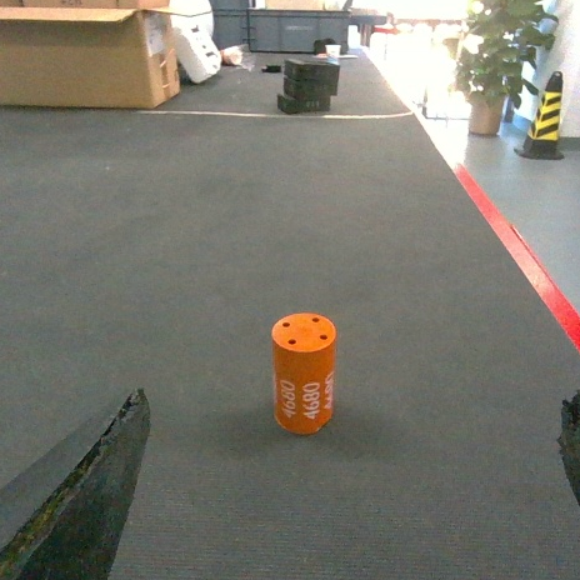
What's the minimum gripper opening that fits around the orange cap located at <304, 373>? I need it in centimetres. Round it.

around 4 centimetres

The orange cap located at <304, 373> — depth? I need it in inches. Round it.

around 13 inches

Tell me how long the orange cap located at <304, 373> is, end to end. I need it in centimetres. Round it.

around 9 centimetres

